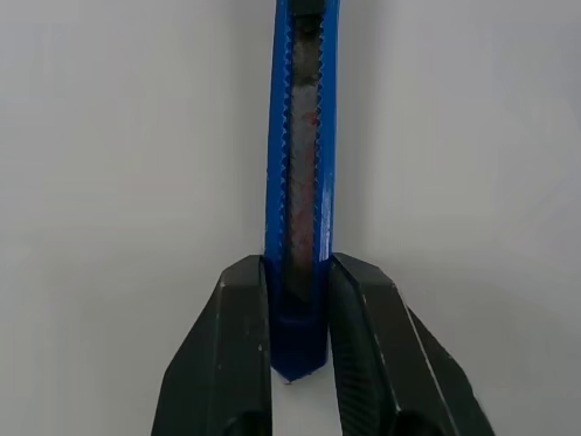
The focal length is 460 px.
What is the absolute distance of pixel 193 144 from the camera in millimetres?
117

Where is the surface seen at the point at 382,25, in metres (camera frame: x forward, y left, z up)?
(0.118, -0.023, 0.049)

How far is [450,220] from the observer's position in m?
0.11

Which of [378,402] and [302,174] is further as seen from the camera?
[302,174]

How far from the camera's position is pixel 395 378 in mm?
62

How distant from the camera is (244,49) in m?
0.12

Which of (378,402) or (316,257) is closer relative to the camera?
(378,402)

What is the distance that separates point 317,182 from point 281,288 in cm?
2.3

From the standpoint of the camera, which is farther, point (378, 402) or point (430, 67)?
point (430, 67)

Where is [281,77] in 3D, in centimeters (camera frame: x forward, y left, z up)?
(9.6, 0.2, 2.9)

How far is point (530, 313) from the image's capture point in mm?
102

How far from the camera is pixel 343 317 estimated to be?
78mm

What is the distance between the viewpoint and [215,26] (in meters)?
0.12

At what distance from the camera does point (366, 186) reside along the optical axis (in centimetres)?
11.1

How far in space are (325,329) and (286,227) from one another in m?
0.02

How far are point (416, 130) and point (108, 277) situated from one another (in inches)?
3.29

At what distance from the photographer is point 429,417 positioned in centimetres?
5.9

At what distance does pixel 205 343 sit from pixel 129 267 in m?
0.05

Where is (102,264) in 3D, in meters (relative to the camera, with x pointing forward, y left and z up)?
(0.113, 0.047, -0.012)

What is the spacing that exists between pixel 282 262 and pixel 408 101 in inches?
2.05
